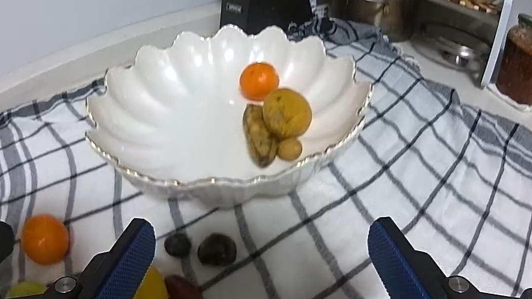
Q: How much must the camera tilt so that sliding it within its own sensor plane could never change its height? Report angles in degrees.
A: 47°.
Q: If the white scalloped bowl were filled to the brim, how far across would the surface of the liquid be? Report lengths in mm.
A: 274mm.
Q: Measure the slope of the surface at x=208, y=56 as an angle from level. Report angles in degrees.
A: 49°.
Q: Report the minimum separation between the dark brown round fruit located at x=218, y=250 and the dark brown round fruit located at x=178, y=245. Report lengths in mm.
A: 11mm.
